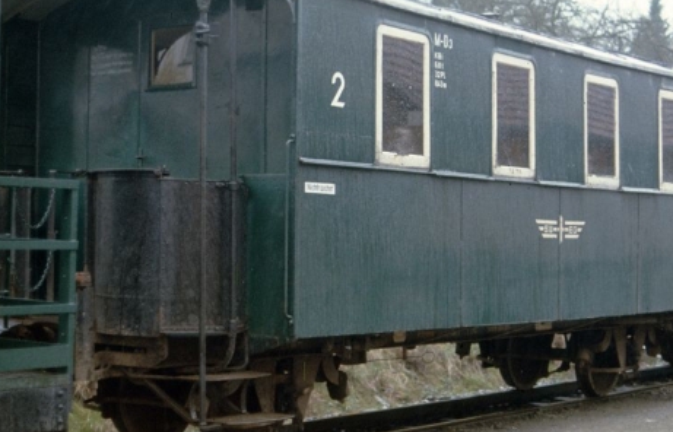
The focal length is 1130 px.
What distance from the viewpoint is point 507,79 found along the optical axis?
1020 centimetres

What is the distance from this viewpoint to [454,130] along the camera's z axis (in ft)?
31.0

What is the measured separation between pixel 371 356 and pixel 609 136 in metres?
3.48

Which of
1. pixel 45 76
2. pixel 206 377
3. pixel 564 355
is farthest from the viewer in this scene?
pixel 564 355

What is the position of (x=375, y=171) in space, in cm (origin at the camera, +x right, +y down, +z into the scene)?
(30, -34, 856)

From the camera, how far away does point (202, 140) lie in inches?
294

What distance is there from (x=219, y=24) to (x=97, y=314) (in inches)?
93.5

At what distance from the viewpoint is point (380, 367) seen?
44.0 ft

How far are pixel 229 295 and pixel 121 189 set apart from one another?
1.07m

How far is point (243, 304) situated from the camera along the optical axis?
26.6 ft

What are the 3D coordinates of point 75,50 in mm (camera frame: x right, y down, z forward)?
(-2138, -1356, 9294)

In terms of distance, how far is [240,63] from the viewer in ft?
27.8

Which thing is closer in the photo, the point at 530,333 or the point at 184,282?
the point at 184,282

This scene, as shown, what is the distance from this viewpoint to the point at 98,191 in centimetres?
779

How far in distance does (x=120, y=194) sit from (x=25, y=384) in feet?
5.48

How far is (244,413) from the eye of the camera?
8275mm

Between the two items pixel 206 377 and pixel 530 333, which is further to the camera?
pixel 530 333

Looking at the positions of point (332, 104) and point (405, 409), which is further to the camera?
point (405, 409)

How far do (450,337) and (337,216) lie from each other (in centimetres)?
218

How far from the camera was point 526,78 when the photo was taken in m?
10.4

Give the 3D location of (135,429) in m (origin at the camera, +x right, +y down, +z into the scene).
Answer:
(-1.55, 1.64, 8.78)

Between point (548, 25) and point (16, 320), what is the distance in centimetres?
1820

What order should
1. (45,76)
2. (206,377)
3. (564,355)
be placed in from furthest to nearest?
(564,355) > (45,76) > (206,377)
